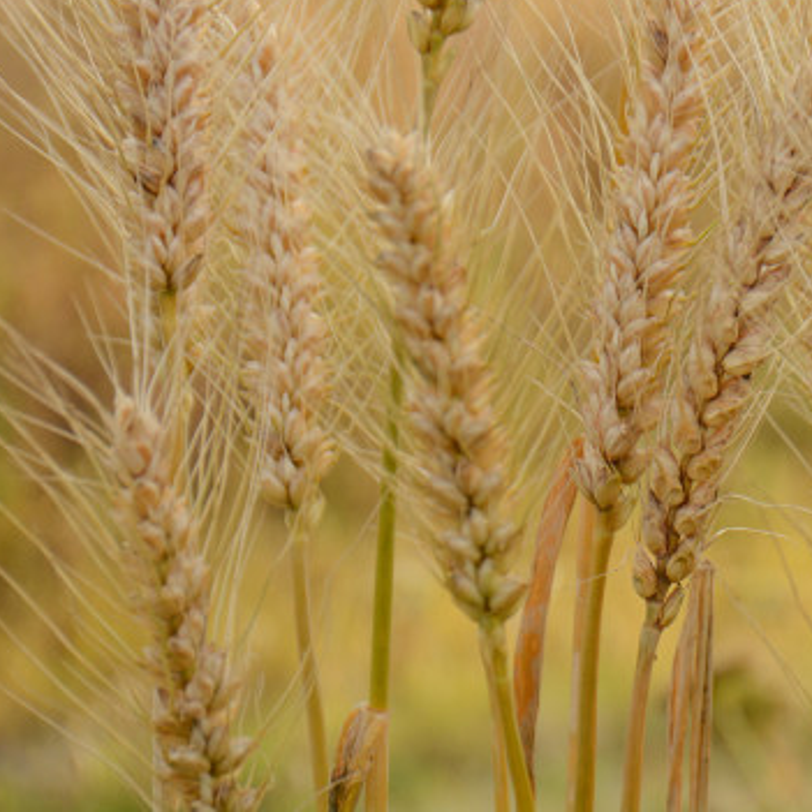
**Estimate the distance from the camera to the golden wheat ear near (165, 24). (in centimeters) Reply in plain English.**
The golden wheat ear near (165, 24) is at a depth of 33 cm.

